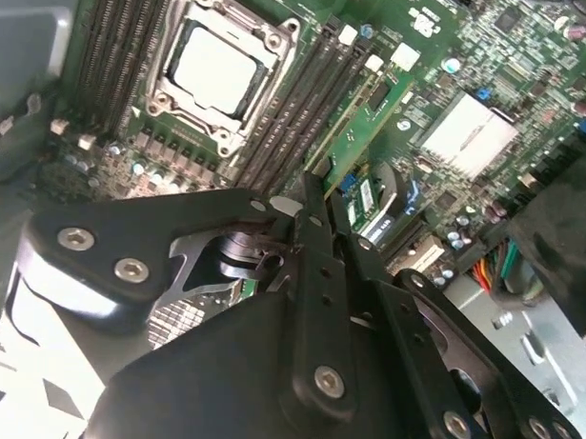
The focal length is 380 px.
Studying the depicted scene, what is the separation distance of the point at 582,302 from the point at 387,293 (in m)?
0.145

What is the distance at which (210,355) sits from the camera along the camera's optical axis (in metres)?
0.069

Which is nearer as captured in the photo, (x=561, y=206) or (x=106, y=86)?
(x=561, y=206)

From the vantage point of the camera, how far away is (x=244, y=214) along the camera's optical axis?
0.111 metres

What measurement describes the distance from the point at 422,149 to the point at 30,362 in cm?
23.4

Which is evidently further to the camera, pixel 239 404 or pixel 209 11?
pixel 209 11

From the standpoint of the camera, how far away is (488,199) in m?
0.270

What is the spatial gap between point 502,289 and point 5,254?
318 mm

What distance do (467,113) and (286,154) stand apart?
118 mm

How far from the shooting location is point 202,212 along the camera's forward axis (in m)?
0.101

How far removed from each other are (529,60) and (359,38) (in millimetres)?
102

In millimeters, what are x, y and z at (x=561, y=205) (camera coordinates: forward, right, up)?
(218, 157, 8)

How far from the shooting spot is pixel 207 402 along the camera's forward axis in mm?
61

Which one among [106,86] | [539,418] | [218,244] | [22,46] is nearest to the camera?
[539,418]

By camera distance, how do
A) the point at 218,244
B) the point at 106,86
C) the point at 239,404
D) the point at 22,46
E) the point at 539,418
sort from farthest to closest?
the point at 106,86 → the point at 22,46 → the point at 218,244 → the point at 539,418 → the point at 239,404

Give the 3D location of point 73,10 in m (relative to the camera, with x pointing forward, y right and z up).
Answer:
(0.228, -0.135, 0.128)

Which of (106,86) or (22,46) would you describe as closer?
(22,46)

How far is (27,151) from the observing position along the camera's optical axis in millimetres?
264

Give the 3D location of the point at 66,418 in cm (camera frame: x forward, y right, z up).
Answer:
(19.5, -11.8, -10.4)

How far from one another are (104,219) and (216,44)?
0.179 m

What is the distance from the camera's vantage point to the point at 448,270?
0.296m

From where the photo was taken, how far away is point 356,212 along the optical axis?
22.7 centimetres

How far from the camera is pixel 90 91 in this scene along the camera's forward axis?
0.837ft
